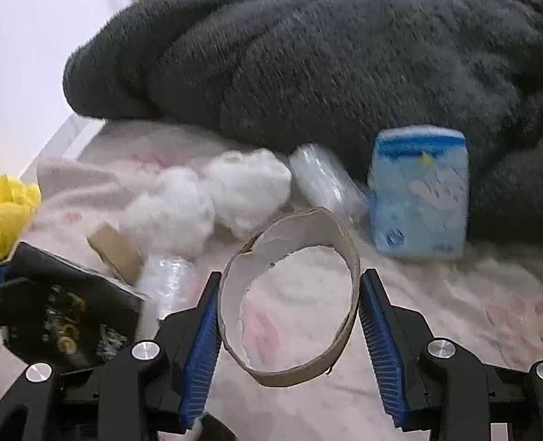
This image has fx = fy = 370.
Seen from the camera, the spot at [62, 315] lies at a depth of 14 centimetres.
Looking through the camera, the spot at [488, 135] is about 20 centimetres away.
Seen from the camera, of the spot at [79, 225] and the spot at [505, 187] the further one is the spot at [79, 225].
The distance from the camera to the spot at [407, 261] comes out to 22 centimetres.
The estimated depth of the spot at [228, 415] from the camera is 17 centimetres.
